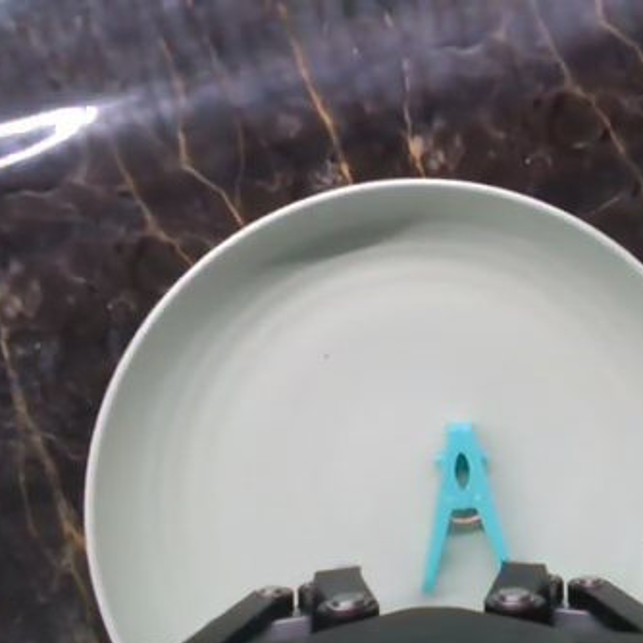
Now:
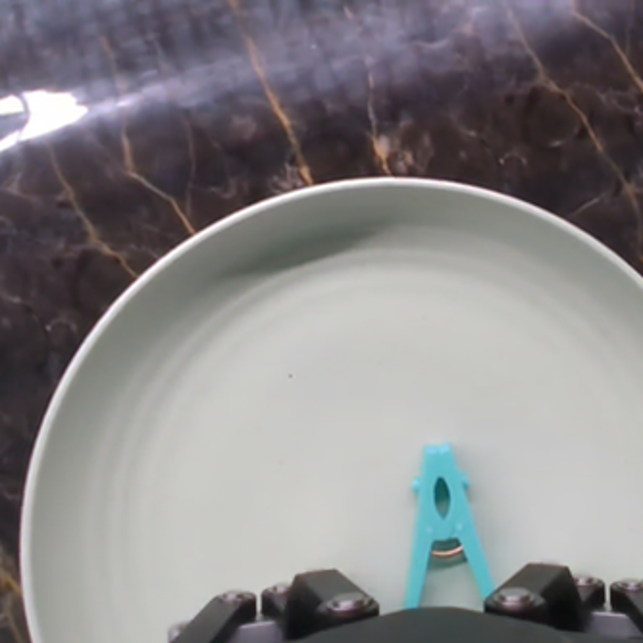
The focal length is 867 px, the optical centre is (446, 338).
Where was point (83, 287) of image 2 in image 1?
[142, 270]
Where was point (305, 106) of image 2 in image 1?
[346, 107]
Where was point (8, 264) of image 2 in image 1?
[74, 248]
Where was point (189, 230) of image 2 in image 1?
[238, 220]
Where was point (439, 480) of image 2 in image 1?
[460, 455]
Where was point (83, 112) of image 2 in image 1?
[143, 109]
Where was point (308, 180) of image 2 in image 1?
[347, 176]
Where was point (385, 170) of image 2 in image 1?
[419, 168]
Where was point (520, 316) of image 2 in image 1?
[540, 307]
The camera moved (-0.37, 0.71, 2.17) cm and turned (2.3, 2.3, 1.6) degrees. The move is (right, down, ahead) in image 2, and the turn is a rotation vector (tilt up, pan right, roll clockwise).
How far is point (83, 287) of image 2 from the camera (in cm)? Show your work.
In image 1: (142, 270)
Lens distortion: small
With the camera's turn undone = (142, 270) rotated by (-2.3, -2.3, -1.6) degrees = (102, 313)
Disparity in y = 313 − 287 = 26 px
Pixels from centre = 313 − 338 = -25 px
Depth = (focal length × move down − pixels from centre × move ahead) ÷ disparity = (867 × 0.71 − (-25) × 2.17) ÷ 26 = (615.57 − (-54.25)) ÷ 26 = 669.82 ÷ 26 = 25.8 cm
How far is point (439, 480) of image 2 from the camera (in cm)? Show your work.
In image 1: (460, 455)
Lens distortion: small
With the camera's turn undone = (460, 455) rotated by (-2.3, -2.3, -1.6) degrees = (429, 491)
Disparity in y = 491 − 480 = 11 px
Pixels from centre = 491 − 338 = 153 px
Depth = (focal length × move down − pixels from centre × move ahead) ÷ disparity = (867 × 0.71 − 153 × 2.17) ÷ 11 = (615.57 − 332.01) ÷ 11 = 283.56 ÷ 11 = 25.8 cm
